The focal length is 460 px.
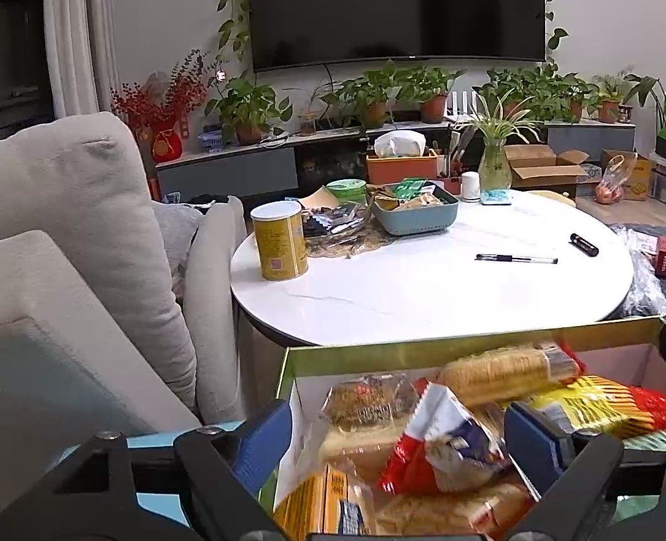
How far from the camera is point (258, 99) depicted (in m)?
1.919

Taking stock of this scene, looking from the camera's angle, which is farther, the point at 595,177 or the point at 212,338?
the point at 595,177

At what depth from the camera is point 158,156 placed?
198.2 cm

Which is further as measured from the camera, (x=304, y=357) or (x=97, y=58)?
(x=97, y=58)

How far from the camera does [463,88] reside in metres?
2.147

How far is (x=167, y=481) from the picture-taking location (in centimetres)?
8.8

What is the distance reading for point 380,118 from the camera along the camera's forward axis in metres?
2.047

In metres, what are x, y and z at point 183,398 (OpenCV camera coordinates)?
(-0.182, 0.149, 0.517)

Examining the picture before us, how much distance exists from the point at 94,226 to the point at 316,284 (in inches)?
16.56

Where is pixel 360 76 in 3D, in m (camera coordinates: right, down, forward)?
(0.111, -0.937, 2.086)

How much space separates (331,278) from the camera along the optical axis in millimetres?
723

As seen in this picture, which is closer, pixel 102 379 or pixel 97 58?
pixel 102 379

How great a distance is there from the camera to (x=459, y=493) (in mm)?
175

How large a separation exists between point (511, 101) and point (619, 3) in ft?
3.552

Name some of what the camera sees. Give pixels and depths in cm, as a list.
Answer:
- pen (517,258): 70.6 cm
- white round bench (432,296): 63.8 cm
- yellow canister (278,241): 71.2 cm

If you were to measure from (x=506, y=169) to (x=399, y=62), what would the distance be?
4.359 feet

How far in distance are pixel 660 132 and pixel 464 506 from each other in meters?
2.652

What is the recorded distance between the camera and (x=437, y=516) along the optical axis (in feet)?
0.551
